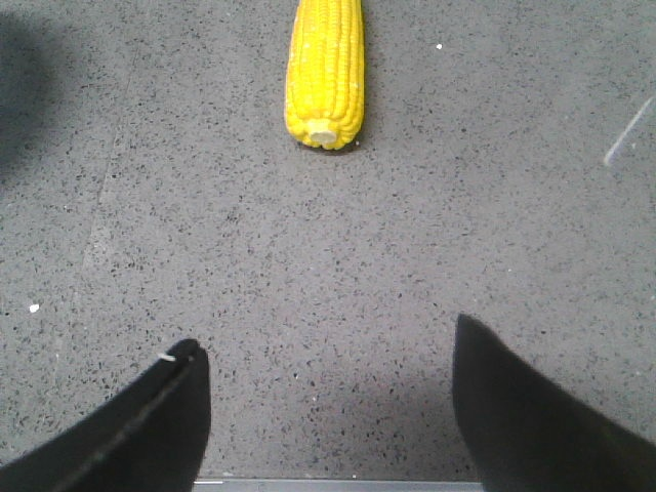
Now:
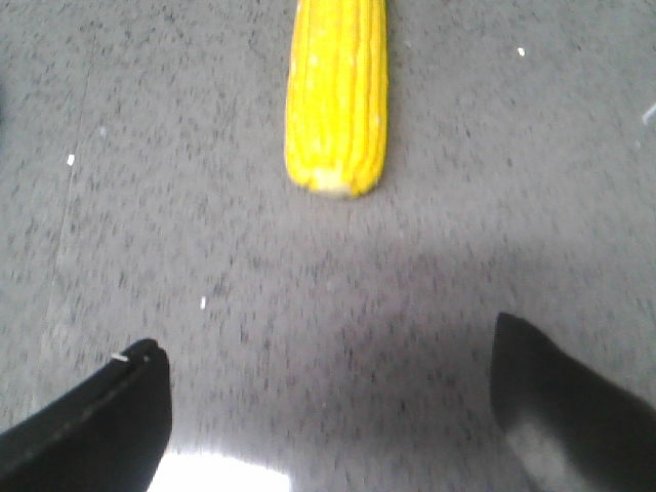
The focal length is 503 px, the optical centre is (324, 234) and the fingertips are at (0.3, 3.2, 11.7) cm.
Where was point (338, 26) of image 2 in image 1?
[326, 23]
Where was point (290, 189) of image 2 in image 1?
[289, 147]
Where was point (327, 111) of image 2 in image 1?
[317, 77]
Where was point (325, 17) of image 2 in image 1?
[316, 18]
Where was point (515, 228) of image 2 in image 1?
[469, 173]
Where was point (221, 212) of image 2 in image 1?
[233, 165]
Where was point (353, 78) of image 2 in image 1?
[337, 55]
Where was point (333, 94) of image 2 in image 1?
[321, 66]
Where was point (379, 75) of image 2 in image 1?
[357, 57]
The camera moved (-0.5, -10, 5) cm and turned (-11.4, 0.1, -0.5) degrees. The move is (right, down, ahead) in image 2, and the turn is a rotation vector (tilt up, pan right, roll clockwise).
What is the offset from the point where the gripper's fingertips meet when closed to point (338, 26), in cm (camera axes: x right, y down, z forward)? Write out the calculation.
Same point in image 1: (326, 23)
Lens distortion: small
With the camera's turn undone = (326, 23) rotated by (11.4, -0.1, 0.5) degrees = (328, -107)
Parallax in y = -107 - 26 = -133 px
Pixels from centre = -107 - 234 = -341 px
Depth = (focal length * move down - pixels from centre * move ahead) / parallax = (503 * (-10) - (-341) * 5) / (-133) = (-5030 - (-1705)) / (-133) = -3325 / (-133) = 25.0 cm
Right of the camera = (x - centre x) * depth / focal length = (338 - 324) * 25.0 / 503 = 0.7 cm
Down from the camera = (y - centre y) * depth / focal length = (26 - 234) * 25.0 / 503 = -10.3 cm
From the fingertips = (right, down, depth) - fingertips = (0.7, -10.3, 25.0) - (0.3, 3.2, 11.7) = (0.4, -13.5, 13.3) cm
Is that point where the fingertips would close? no
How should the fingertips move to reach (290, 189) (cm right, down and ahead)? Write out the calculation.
Same point in image 1: (289, 147)
Lens distortion: small
With the camera's turn undone = (289, 147) rotated by (11.4, -0.1, 0.5) degrees = (287, 38)
Parallax in y = 38 - 189 = -151 px
Pixels from centre = 38 - 234 = -196 px
Depth = (focal length * move down - pixels from centre * move ahead) / parallax = (503 * (-10) - (-196) * 5) / (-151) = (-5030 - (-980)) / (-151) = -4050 / (-151) = 26.8 cm
Right of the camera = (x - centre x) * depth / focal length = (290 - 324) * 26.8 / 503 = -1.8 cm
Down from the camera = (y - centre y) * depth / focal length = (189 - 234) * 26.8 / 503 = -2.4 cm
From the fingertips = (right, down, depth) - fingertips = (-1.8, -2.4, 26.8) - (0.3, 3.2, 11.7) = (-2.1, -5.6, 15.1) cm
Is that point where the fingertips would close? no
